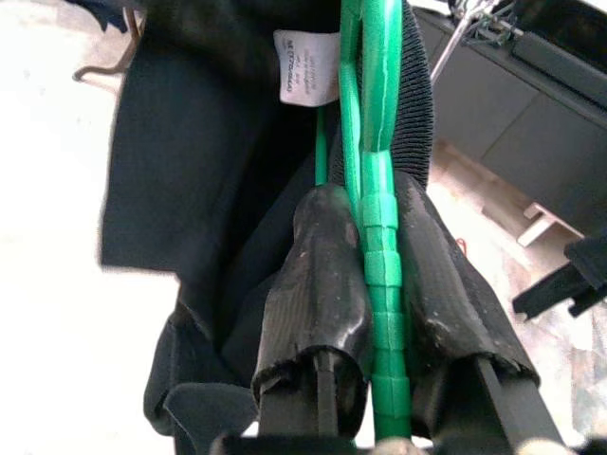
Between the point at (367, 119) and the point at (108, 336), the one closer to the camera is the point at (367, 119).
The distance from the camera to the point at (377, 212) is 2.7 inches.
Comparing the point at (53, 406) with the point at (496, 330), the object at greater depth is the point at (53, 406).
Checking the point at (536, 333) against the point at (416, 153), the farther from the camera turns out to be the point at (536, 333).
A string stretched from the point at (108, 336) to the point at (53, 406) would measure 5.8 inches.
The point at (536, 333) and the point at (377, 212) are 52.1 inches apart.
